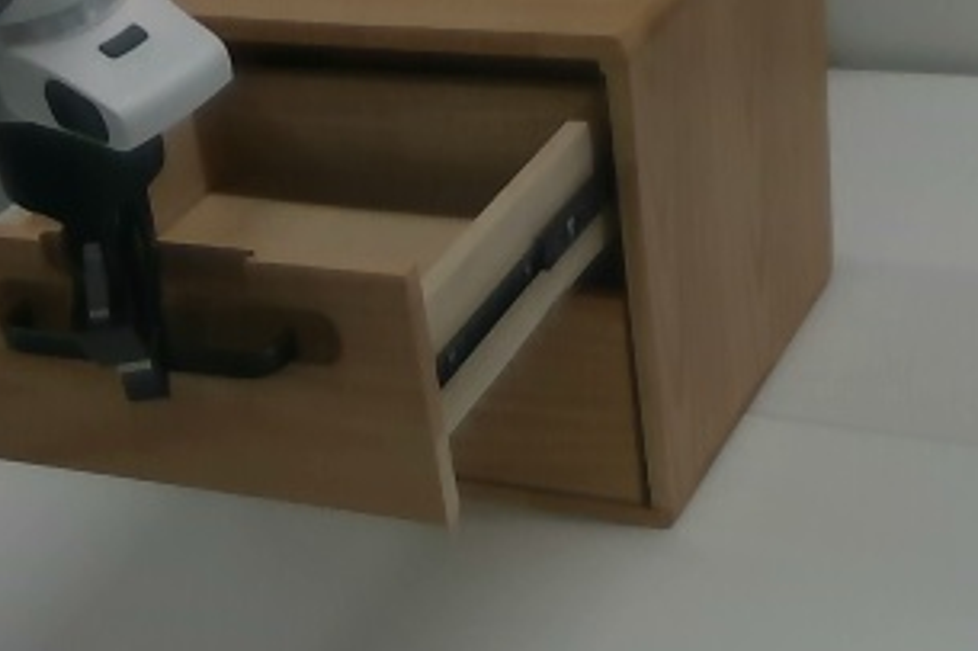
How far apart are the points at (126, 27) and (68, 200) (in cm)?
9.0
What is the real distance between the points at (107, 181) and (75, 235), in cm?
3.1
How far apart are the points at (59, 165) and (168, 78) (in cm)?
8.1
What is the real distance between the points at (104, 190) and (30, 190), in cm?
3.2
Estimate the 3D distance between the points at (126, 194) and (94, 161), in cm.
2.4
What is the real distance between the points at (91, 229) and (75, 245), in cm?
1.1
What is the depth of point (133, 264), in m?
0.903
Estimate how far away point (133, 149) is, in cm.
85.2
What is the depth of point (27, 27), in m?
0.783
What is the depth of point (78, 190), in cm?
84.8
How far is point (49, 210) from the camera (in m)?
0.856
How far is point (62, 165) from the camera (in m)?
0.838
